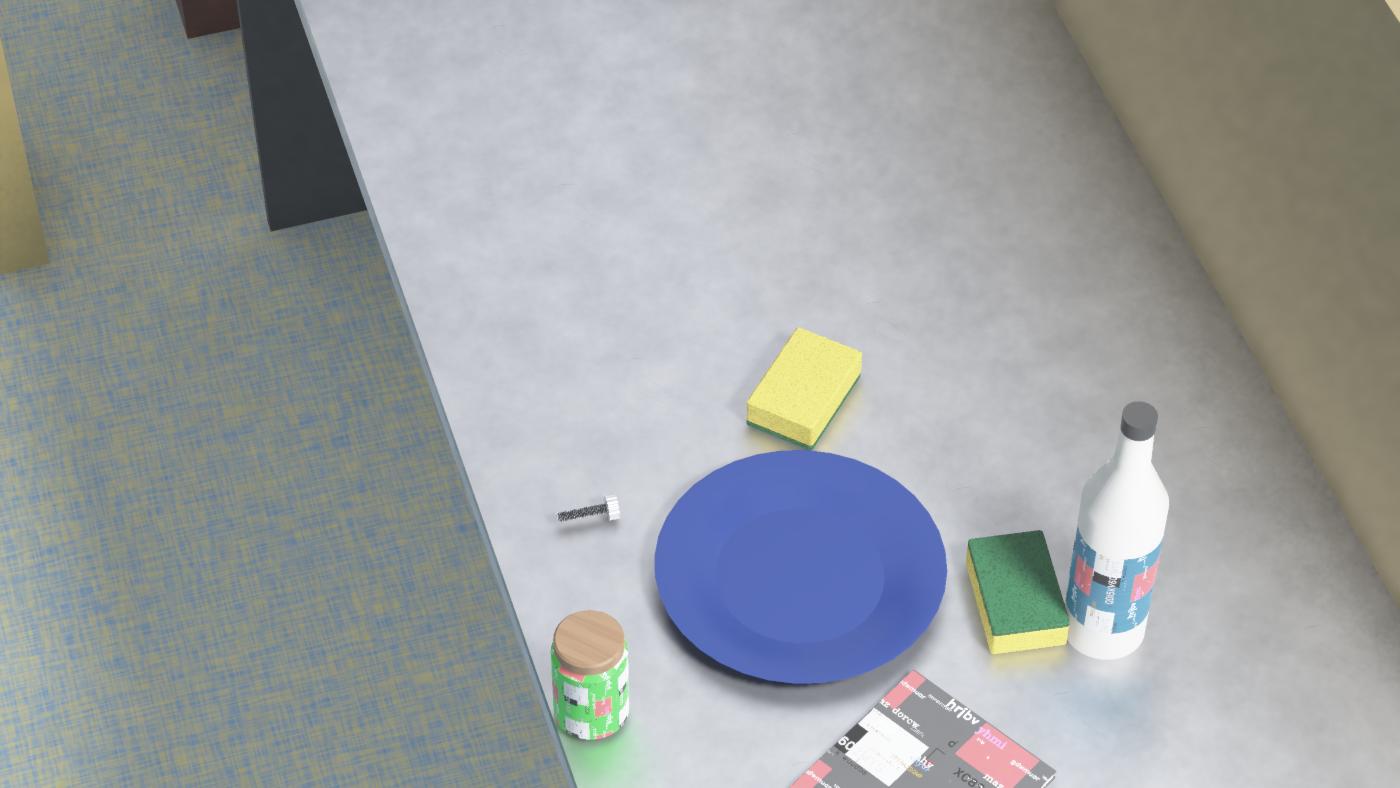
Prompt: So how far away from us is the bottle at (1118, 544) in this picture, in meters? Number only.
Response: 2.79

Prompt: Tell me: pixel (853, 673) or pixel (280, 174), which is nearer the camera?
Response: pixel (853, 673)

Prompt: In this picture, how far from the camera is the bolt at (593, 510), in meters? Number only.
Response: 3.00

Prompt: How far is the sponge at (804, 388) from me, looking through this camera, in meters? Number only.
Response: 3.07

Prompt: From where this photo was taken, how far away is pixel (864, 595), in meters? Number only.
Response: 2.95

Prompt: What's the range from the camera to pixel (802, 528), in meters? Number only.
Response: 3.00

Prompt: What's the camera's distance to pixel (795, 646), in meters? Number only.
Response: 2.92

